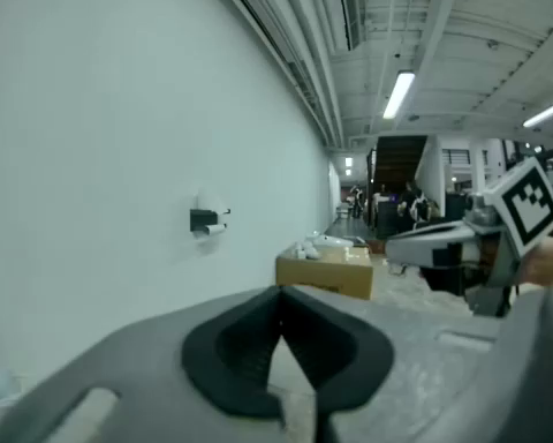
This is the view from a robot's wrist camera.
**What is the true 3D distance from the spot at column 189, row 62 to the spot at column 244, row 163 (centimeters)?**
63.1 cm.

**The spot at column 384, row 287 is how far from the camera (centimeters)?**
202.7 cm.

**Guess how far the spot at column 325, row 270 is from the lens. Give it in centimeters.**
137.9 cm.

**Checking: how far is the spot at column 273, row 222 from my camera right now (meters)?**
1.464 m.

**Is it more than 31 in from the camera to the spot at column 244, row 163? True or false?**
True.

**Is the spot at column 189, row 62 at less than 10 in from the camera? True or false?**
False.

